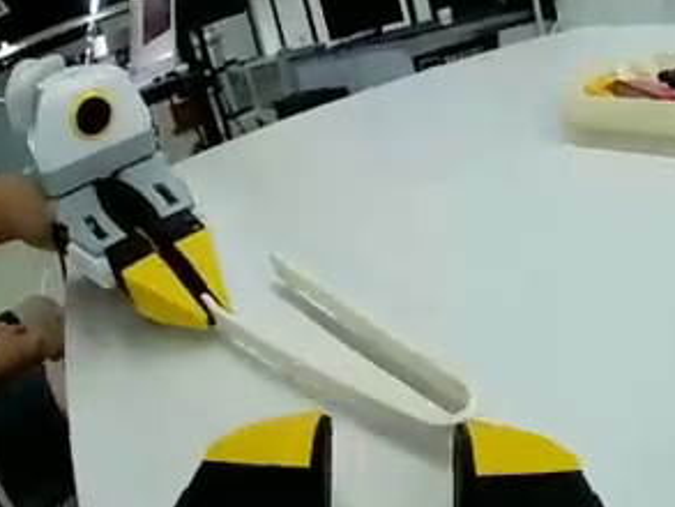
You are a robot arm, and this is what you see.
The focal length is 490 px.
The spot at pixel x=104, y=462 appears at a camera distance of 16.5 cm.
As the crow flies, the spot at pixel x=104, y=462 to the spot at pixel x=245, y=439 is 11.0 cm.
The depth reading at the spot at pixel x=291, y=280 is 25.3 cm.
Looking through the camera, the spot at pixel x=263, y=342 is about 20.1 cm away.
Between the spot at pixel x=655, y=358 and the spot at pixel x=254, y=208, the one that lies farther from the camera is the spot at pixel x=254, y=208.
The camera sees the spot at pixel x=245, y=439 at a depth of 9.5 cm.
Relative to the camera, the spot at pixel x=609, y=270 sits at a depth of 18.7 cm.
